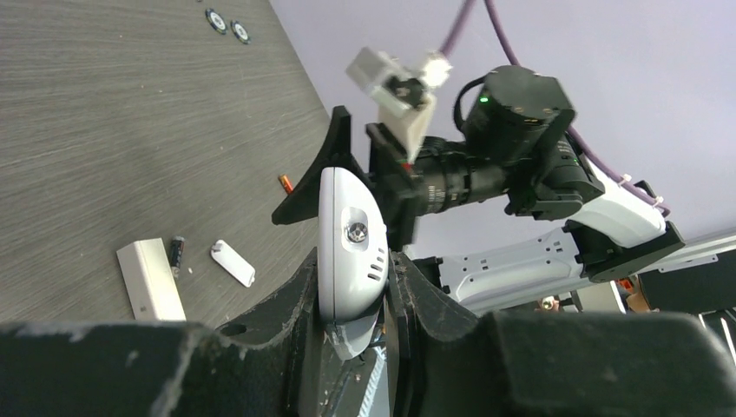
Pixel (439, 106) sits 790 mm from the camera.
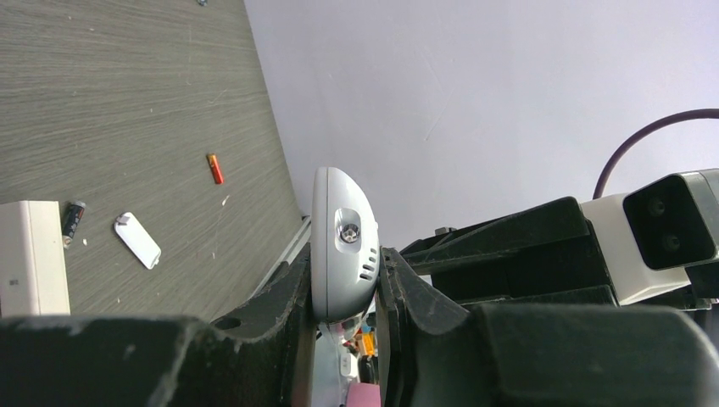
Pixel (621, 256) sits 192 mm from the camera.
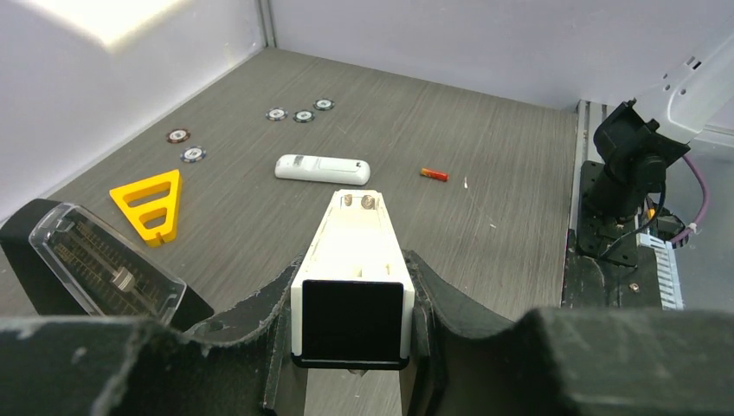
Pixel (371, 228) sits 141 mm from the camera.
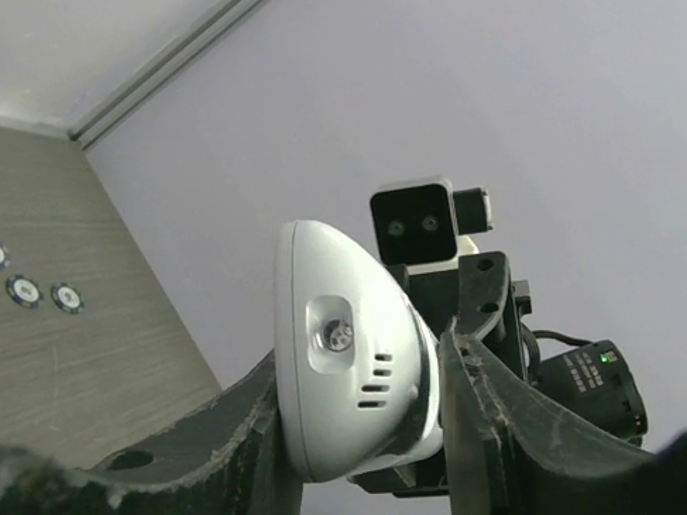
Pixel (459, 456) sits 106 mm from the camera.
